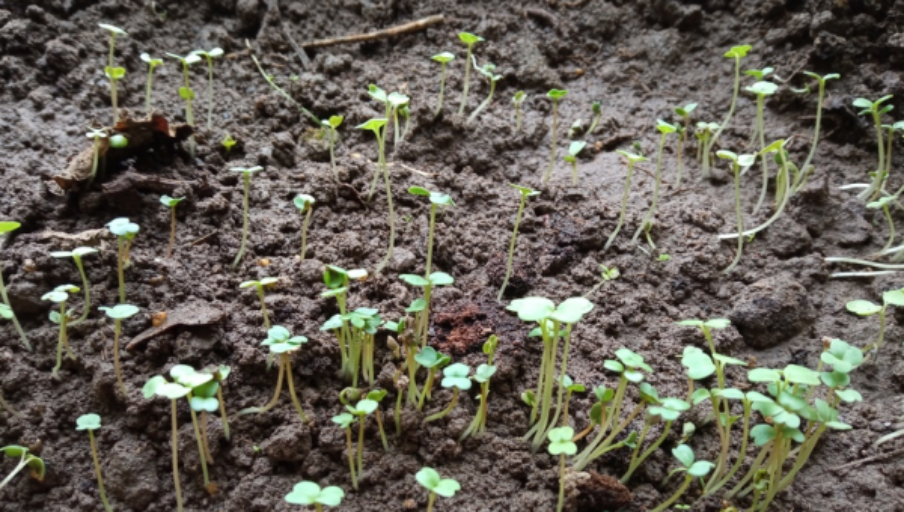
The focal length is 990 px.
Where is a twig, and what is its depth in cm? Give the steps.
Position in the image: (377, 33)
Edges: (303, 47), (445, 18)
Apparent size = √((445 - 303)² + (47 - 18)²) = 145 px
True size ≈ 6.4 cm
Depth = focal length × true size / apparent size = 990 × 6.4 / 145 = 43.7 cm
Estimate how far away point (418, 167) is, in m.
0.377
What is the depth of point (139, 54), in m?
0.405
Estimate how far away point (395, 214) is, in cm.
35.5
